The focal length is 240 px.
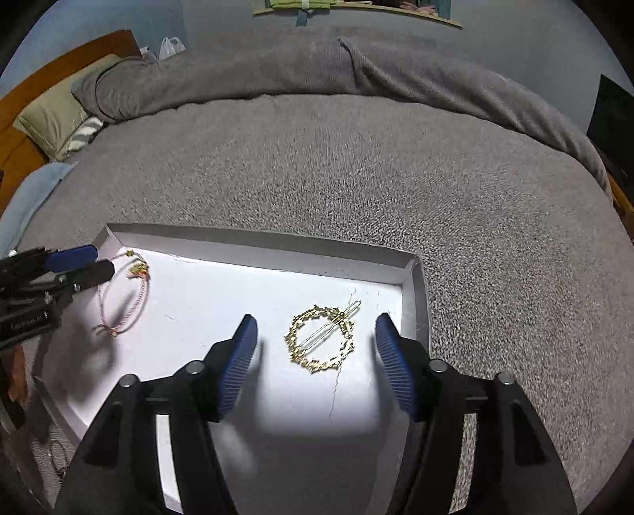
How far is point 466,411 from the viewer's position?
0.06 metres

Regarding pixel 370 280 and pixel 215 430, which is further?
pixel 370 280

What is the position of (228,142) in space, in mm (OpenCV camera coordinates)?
(-125, -172, 313)

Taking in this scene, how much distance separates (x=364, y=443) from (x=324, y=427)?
0.02 meters

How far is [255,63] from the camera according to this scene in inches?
16.25

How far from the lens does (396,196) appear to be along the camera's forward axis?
21.3 cm

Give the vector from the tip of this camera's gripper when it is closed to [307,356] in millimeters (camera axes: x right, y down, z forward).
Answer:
(-5, 19, 5)

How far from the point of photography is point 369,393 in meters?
0.12

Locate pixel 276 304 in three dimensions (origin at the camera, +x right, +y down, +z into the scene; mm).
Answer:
(-25, 29, 156)

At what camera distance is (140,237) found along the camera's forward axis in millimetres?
185

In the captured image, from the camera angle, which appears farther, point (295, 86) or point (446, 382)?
point (295, 86)

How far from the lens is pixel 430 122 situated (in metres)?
0.32

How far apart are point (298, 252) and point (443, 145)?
0.27 metres

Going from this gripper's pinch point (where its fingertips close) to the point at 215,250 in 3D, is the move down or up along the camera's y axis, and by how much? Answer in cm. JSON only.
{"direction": "up", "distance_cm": 4.3}

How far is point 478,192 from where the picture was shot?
0.21 metres

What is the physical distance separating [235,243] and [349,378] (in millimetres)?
113

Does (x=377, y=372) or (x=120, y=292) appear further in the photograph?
(x=120, y=292)

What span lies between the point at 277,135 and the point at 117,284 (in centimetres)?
27.3

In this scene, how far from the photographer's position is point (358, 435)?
10.4 cm

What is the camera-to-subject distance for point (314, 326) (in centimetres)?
14.3

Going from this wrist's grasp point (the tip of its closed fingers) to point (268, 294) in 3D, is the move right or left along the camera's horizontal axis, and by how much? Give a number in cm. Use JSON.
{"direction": "left", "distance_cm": 3.2}

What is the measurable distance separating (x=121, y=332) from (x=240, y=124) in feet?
1.15

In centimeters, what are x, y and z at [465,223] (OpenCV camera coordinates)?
(13.8, -3.3, 18.9)

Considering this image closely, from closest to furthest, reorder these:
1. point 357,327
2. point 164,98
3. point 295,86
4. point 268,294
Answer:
point 357,327
point 268,294
point 295,86
point 164,98

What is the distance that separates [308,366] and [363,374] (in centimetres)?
3.2

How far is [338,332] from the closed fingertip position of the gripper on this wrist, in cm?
1.8

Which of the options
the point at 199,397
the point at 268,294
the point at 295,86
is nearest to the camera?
the point at 199,397
